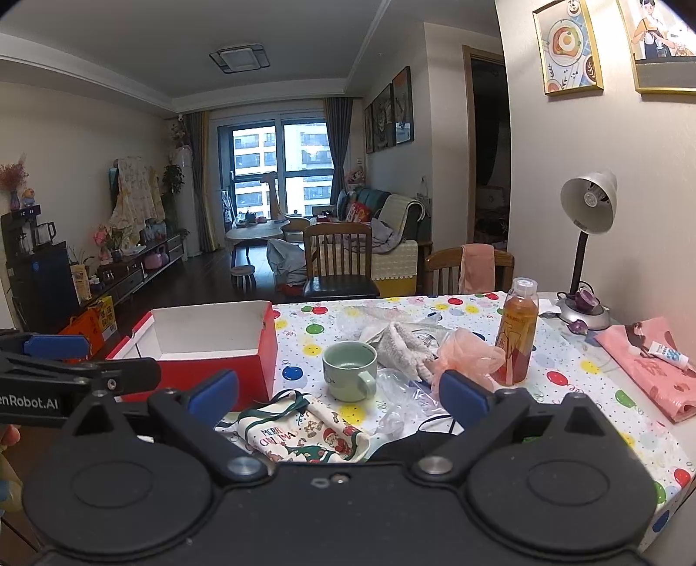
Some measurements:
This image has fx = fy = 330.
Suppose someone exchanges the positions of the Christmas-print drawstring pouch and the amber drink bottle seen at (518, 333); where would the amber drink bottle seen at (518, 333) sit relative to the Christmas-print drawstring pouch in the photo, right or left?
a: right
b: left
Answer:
b
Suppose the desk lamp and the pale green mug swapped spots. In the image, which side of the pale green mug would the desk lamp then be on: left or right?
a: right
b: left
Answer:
b
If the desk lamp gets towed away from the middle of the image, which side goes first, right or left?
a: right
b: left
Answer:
a
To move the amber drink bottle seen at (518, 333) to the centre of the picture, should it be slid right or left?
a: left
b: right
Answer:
a
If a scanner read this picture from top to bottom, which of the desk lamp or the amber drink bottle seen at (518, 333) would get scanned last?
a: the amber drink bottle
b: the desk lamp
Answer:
a
